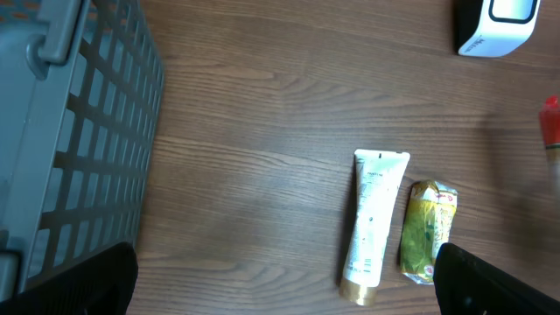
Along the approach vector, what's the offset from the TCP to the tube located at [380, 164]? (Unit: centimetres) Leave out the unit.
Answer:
28.5
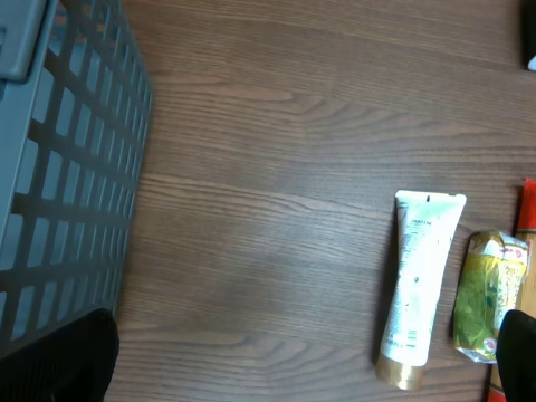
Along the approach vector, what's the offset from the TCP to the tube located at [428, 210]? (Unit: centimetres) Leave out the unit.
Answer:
28.2
